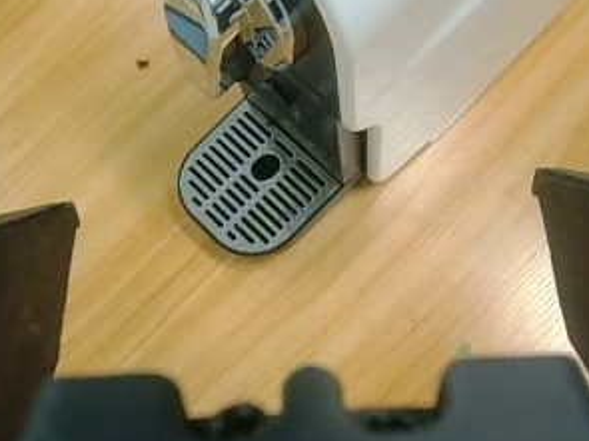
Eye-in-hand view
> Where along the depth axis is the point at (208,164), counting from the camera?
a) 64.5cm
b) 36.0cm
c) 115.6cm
b
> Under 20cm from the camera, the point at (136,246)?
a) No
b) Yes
a
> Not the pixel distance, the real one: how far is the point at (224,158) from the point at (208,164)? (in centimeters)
1.0cm
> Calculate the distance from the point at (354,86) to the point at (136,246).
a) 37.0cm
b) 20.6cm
b
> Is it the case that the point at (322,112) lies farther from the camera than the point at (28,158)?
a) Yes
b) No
b
